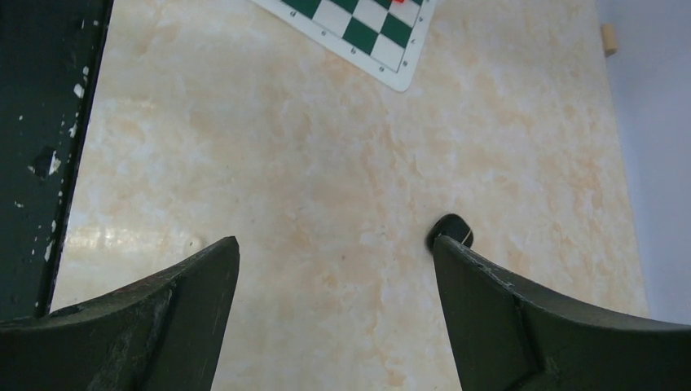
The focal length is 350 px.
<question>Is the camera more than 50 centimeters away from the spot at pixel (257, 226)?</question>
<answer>No.</answer>
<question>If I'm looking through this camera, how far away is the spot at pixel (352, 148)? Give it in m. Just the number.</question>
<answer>0.366</answer>
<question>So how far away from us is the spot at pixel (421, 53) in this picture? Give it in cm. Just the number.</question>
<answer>43.1</answer>
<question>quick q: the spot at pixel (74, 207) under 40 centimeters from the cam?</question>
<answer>Yes.</answer>
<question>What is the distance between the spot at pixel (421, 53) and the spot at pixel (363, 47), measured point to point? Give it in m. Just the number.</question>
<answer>0.082</answer>
